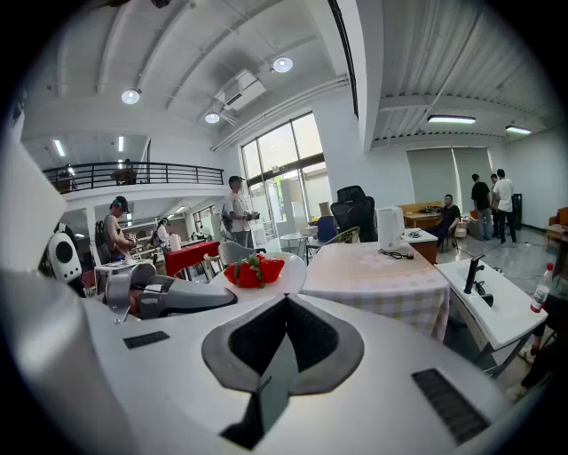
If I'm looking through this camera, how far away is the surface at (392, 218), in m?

0.663 metres

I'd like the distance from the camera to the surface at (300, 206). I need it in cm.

421.0 centimetres

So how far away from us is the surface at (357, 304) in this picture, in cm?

42.9 centimetres

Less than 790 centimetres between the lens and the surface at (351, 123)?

yes

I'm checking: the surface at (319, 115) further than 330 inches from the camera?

no

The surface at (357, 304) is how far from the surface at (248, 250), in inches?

50.9 inches

